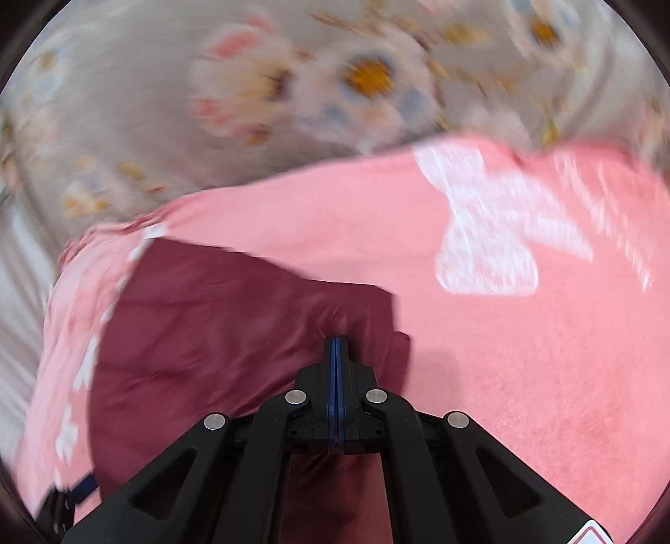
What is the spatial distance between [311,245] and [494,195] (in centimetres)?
26.3

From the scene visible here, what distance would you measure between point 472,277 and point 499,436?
0.509ft

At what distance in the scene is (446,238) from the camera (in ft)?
0.92

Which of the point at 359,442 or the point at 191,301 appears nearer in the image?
the point at 359,442

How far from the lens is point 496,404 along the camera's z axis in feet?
0.49

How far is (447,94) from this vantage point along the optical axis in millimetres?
294

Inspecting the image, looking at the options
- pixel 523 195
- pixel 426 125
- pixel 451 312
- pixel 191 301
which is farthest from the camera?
pixel 426 125

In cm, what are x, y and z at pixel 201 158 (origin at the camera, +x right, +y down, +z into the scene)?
(-23.3, -20.1, 38.0)

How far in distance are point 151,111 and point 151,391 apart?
0.41m

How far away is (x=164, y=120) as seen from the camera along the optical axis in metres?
0.30

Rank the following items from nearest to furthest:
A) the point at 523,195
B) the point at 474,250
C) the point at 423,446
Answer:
the point at 423,446 < the point at 474,250 < the point at 523,195

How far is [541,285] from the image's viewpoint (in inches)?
8.00

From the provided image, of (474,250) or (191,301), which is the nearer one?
(191,301)

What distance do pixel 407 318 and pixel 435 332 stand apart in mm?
30

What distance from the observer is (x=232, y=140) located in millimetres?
355

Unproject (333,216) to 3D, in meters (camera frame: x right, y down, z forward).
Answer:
(-0.002, -0.074, 0.342)

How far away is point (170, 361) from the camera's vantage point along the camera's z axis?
14.6cm

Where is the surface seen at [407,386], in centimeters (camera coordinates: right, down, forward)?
(5.7, 9.0, 18.5)

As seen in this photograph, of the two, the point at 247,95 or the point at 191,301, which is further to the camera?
the point at 247,95

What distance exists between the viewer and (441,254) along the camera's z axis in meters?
0.27

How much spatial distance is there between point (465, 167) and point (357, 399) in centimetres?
37.9

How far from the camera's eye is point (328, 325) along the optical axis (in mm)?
157

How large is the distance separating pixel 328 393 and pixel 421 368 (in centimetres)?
14.0
